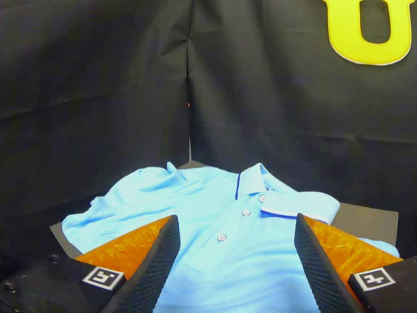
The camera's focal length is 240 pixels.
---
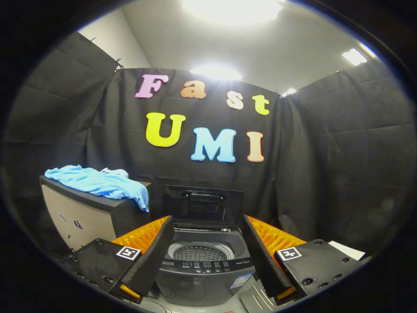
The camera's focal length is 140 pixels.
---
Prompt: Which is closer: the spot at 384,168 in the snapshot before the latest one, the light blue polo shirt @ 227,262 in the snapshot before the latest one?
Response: The light blue polo shirt @ 227,262 in the snapshot before the latest one.

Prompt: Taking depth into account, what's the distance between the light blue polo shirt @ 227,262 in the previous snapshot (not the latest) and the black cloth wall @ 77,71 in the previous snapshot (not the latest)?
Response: Approx. 26.2in.

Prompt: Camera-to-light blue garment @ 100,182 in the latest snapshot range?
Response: Approx. 12.6in.

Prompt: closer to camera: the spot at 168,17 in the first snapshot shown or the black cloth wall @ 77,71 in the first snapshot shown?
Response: The black cloth wall @ 77,71 in the first snapshot shown.

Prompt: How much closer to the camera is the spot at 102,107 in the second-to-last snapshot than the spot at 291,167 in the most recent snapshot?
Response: 12.5in.

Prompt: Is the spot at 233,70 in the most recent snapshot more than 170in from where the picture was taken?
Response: No.

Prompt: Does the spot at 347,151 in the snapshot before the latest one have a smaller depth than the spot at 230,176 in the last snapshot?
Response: Yes.

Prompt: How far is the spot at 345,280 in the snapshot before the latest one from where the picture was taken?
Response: Approx. 2.9in.

